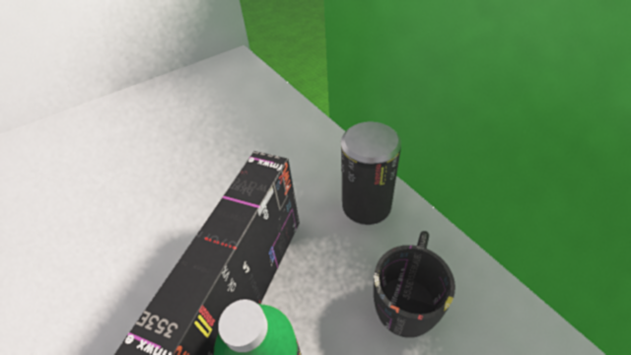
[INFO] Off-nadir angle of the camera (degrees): 42
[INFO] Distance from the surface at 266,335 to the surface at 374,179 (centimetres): 20.3
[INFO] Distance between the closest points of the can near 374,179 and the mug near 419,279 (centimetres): 5.5
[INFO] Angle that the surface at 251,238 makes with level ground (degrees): 90
